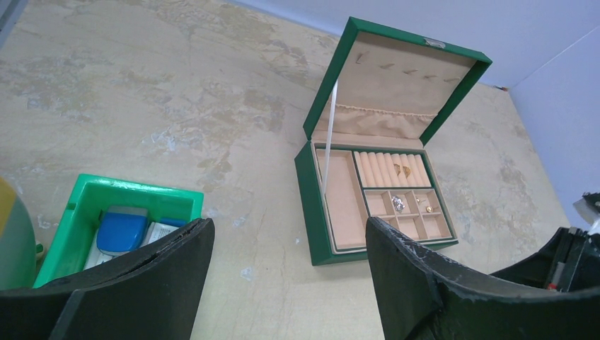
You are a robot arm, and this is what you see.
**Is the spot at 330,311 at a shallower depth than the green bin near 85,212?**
Nope

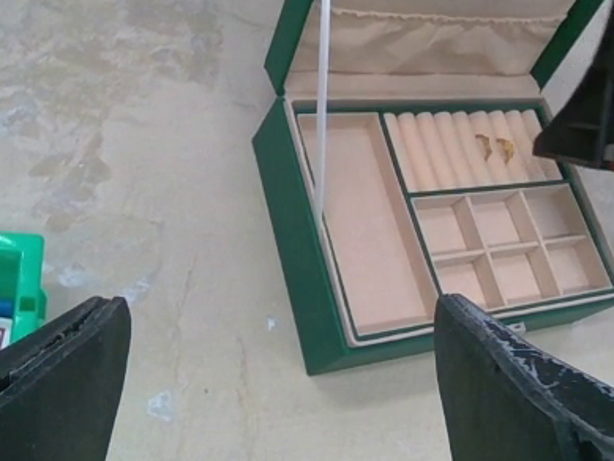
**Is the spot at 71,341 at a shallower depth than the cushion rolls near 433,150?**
Yep

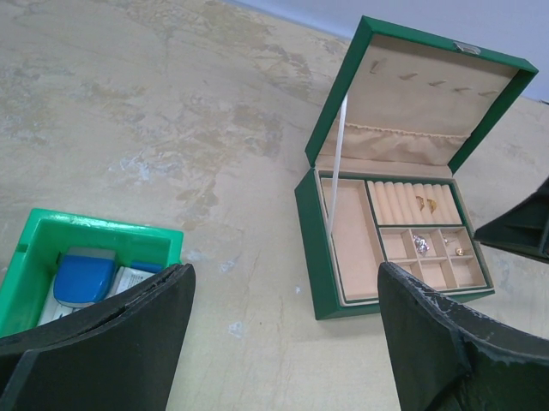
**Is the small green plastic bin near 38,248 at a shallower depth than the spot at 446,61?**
Yep

